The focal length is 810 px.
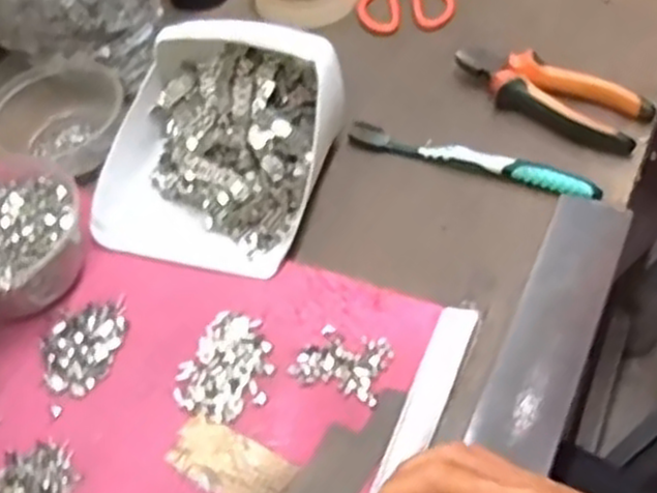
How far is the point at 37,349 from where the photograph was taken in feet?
1.699

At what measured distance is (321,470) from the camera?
45.4 cm

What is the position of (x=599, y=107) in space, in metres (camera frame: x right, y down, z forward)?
(0.204, -0.105, 0.612)

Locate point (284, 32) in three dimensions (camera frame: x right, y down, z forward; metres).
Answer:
(-0.032, -0.152, 0.573)

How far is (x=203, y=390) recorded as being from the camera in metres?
0.491

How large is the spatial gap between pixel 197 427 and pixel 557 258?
0.255 m

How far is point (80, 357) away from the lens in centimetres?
51.4

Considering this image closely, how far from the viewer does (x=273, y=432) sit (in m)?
0.472

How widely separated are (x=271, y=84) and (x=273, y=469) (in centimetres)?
27.3

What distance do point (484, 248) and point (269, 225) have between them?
0.484ft

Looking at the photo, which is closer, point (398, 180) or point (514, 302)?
point (514, 302)

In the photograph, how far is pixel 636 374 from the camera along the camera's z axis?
1.225m

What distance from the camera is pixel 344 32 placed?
708 mm

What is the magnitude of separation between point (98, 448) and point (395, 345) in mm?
189

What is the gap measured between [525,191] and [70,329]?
0.326 meters

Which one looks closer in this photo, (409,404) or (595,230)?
(409,404)

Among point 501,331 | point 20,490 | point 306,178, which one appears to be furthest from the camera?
point 306,178

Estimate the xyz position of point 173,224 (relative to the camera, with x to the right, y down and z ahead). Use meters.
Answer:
(-0.111, -0.016, 0.576)

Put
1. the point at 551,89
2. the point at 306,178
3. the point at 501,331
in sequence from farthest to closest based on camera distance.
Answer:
the point at 551,89 → the point at 306,178 → the point at 501,331

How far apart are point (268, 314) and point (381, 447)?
0.383 feet

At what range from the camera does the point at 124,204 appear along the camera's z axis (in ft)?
1.911

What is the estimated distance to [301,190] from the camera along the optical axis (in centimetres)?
55.4
